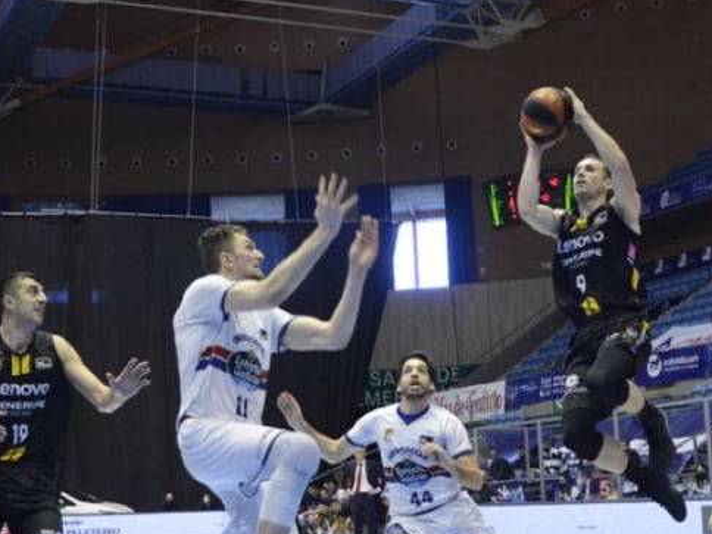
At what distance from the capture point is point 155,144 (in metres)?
36.3

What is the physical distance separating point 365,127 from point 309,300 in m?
6.32

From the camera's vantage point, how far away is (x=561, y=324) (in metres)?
33.5

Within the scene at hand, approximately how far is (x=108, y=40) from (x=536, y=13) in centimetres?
1280

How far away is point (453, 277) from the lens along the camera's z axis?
116 feet

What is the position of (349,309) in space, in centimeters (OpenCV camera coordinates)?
(-3, 17, 519)

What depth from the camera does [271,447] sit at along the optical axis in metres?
5.24

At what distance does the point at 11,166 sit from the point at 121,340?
24.0ft

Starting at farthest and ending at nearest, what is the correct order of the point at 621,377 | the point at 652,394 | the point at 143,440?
1. the point at 143,440
2. the point at 652,394
3. the point at 621,377

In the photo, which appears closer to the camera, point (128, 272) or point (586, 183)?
point (586, 183)

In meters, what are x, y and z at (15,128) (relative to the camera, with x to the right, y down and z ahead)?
(-9.19, -3.74, 35.56)

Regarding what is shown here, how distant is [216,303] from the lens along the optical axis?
5384mm

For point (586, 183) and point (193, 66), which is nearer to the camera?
point (586, 183)

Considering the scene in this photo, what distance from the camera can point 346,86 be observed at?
113 feet

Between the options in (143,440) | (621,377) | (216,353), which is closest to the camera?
(216,353)

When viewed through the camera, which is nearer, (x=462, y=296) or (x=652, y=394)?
(x=652, y=394)

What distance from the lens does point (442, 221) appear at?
35.9 m

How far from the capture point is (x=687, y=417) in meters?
20.8

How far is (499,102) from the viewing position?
34.9 m

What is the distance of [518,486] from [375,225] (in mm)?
17313

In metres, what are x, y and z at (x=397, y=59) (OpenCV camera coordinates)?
(1.04, -5.11, 32.26)

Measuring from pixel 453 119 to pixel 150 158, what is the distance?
8404 mm

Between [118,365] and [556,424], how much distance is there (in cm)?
1285
